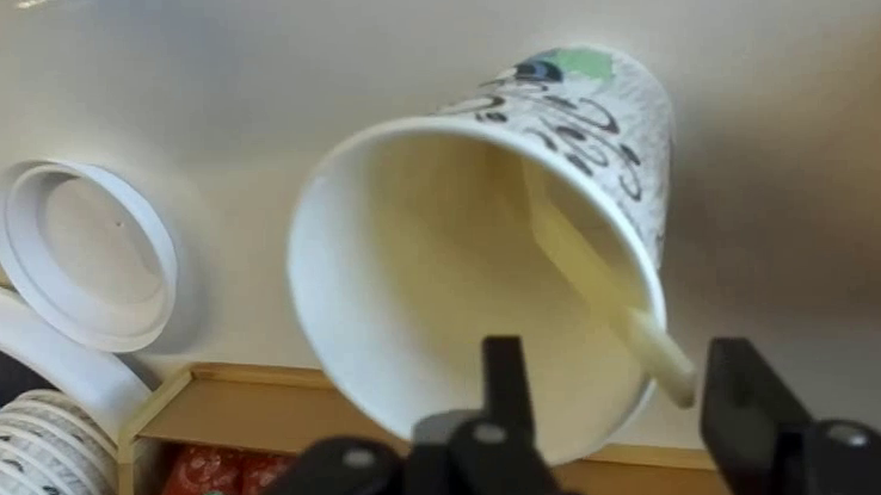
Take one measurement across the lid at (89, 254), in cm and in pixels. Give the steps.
Actual size ~ 9.2 cm
Endpoints: (6, 171), (162, 327)
Size in the image = sqrt((162 - 6)**2 + (327 - 171)**2) = 221 px
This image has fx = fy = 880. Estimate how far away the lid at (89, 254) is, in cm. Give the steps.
Distance from the camera = focal length * actual size / size in the image = 880 * 9.2 / 221 = 36.6 cm
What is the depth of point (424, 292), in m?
0.245
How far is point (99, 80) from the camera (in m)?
0.344
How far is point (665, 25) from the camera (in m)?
0.259
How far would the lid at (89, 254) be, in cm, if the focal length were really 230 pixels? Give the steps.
Distance from the camera = focal length * actual size / size in the image = 230 * 9.2 / 221 = 9.6 cm
